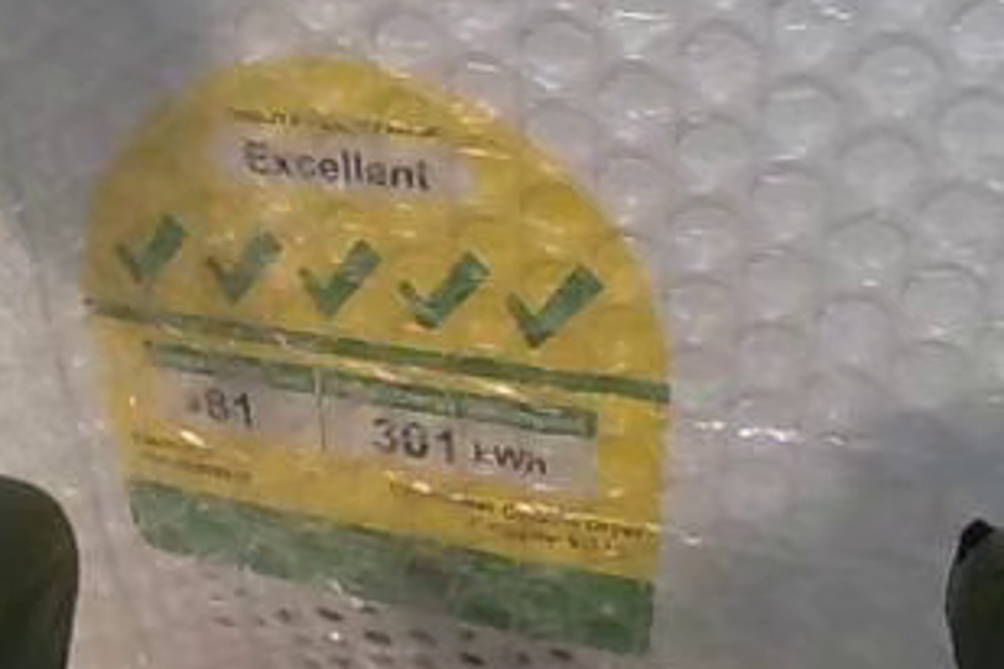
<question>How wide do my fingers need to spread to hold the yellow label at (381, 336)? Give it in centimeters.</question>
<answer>roughly 8.1 cm</answer>
